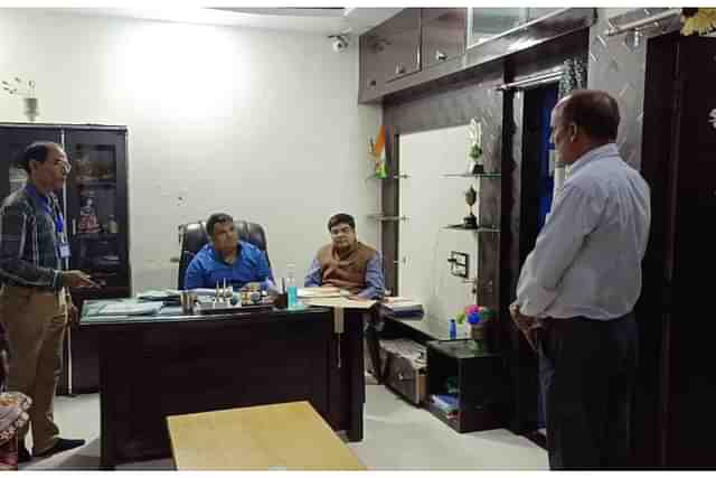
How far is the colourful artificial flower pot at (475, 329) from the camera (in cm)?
355.5
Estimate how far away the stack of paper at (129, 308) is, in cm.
301.0
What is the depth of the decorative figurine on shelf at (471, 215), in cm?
366.0
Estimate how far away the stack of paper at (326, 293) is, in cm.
350.2
